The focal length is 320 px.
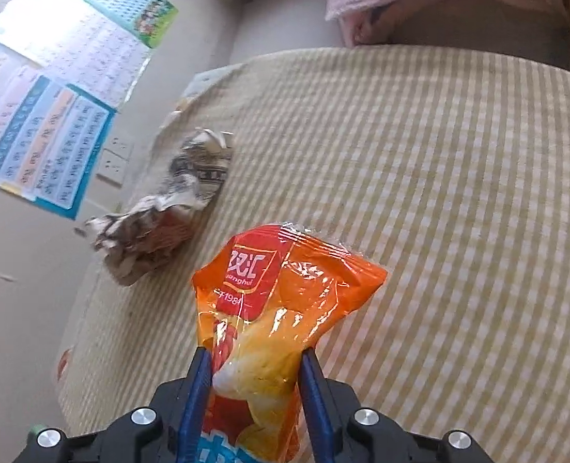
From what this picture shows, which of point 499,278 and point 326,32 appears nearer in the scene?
point 499,278

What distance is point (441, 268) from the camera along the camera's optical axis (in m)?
0.156

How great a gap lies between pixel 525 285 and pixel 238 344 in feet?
0.470

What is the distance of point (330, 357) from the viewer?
0.554 feet

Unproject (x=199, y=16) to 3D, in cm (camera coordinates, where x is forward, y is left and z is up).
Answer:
(133.6, 40.0, 113.9)

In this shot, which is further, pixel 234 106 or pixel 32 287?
pixel 32 287

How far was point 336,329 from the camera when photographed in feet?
0.572

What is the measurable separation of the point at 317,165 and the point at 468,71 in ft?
0.484

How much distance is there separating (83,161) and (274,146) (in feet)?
2.361

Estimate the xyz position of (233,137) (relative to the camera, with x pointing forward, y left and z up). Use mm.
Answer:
(305, 49, 94)

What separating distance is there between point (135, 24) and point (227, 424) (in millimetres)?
1372

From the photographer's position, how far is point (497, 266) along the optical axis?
5.49 inches

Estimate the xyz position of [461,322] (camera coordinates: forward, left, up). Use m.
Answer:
(0.139, -0.091, -0.042)

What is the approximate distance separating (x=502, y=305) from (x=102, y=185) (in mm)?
906

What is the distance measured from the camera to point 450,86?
197 mm

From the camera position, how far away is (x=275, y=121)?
28.0 centimetres

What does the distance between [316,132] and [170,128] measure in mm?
220

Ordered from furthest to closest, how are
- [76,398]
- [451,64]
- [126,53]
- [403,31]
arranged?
1. [126,53]
2. [76,398]
3. [403,31]
4. [451,64]

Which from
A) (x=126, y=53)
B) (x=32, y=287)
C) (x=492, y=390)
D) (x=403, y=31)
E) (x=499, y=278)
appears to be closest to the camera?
(x=492, y=390)

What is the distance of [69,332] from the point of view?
14.42 inches

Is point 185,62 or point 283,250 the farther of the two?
point 185,62

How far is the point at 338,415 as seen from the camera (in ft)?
0.247

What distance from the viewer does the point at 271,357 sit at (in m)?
0.109
